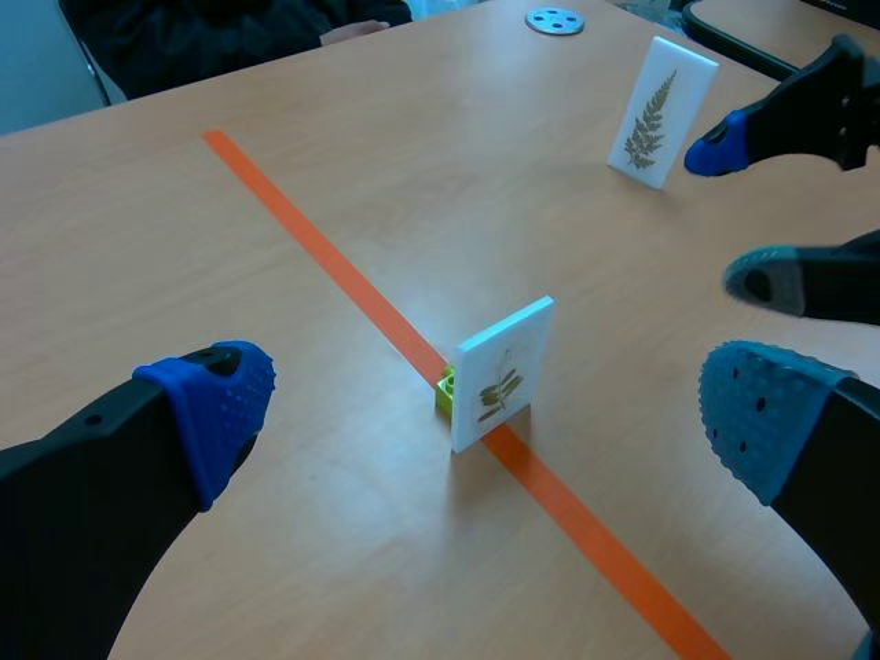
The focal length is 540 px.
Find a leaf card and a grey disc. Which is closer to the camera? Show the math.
Leaf card: at (499, 360), depth ≈ 28.1 cm
Grey disc: at (547, 19), depth ≈ 68.8 cm
Comparison: 28.1 < 68.8
Closer to the camera: leaf card
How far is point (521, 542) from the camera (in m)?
0.29
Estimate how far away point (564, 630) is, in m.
0.27
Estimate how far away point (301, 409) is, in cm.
33.1
